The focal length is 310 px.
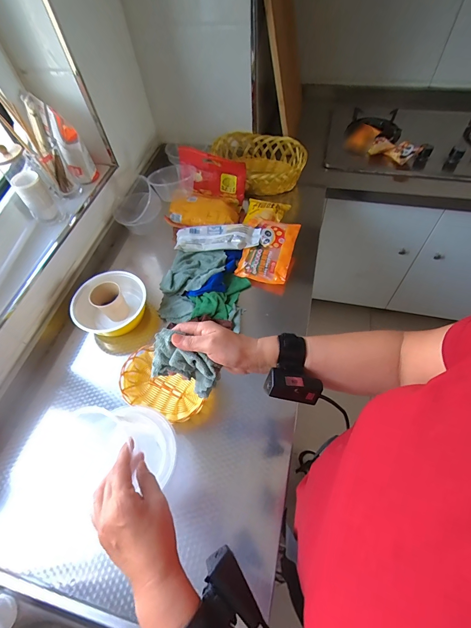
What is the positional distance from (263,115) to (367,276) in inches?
29.79

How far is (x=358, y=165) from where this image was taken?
1040 millimetres

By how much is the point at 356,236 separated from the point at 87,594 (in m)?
1.21

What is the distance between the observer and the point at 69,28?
2.835 ft

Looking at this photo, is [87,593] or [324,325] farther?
[324,325]

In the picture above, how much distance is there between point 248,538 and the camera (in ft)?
2.34

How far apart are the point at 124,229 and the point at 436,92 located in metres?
1.20

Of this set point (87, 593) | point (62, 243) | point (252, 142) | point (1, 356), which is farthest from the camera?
point (252, 142)

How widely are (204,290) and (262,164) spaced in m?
0.58

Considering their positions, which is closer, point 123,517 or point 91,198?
point 123,517

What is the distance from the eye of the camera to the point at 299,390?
381 millimetres

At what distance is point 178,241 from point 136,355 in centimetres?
34.8

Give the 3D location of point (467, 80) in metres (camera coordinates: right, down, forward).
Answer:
(0.806, -0.810, 1.075)

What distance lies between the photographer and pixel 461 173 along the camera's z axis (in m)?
0.98

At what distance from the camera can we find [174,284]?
77.7cm

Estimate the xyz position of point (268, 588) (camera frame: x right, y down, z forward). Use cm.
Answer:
(7.1, 58.8, 66.3)

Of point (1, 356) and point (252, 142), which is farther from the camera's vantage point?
point (252, 142)

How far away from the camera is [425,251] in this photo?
3.755 feet

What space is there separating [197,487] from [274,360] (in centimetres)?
43.2

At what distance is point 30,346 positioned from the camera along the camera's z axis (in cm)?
69.6

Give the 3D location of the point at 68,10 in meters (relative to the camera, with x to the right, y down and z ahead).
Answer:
(-0.449, -0.815, 0.834)

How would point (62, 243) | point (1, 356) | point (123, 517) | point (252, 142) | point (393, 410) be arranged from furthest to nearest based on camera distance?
point (252, 142)
point (62, 243)
point (1, 356)
point (123, 517)
point (393, 410)

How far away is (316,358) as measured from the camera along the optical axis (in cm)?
40.3
